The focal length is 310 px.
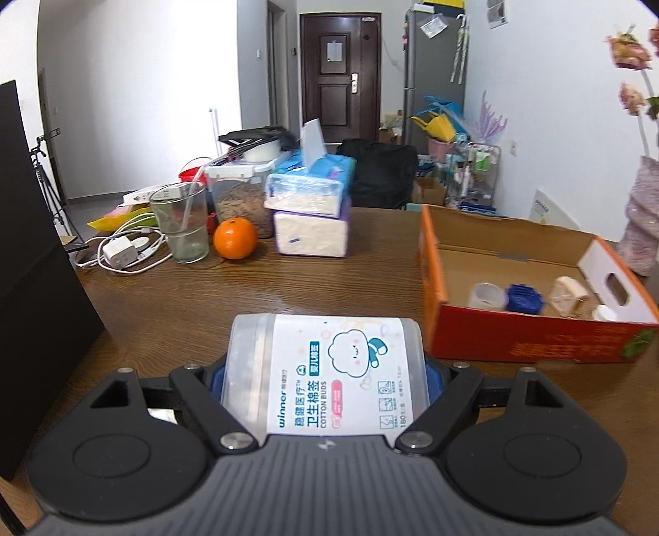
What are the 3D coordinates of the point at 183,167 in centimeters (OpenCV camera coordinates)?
(-135.7, -101.2, 254.5)

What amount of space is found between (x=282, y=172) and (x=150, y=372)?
286mm

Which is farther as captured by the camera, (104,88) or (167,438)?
(104,88)

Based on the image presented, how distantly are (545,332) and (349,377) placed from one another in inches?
9.64

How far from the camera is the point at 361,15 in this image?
3.181 m

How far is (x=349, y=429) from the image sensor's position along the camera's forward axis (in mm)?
85

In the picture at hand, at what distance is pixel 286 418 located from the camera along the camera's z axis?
3.36 inches

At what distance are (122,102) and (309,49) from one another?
2734 millimetres

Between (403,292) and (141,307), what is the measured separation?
338mm

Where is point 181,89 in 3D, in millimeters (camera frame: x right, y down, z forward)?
(-1307, -1642, 2143)

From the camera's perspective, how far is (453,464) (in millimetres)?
49

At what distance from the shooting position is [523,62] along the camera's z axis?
1.189m

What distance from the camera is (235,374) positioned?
0.308 ft

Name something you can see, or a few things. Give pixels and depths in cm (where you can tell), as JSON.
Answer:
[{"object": "glass", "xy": [181, 227]}, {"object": "red cardboard box", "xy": [531, 342], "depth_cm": 24.8}, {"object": "white tape roll", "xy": [488, 296], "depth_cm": 33.7}, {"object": "small cream clock", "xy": [571, 295], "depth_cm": 30.0}]

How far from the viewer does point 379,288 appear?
1.245 feet

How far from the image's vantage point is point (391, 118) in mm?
3921

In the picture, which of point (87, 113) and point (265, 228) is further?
point (87, 113)

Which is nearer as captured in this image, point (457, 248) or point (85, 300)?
point (85, 300)
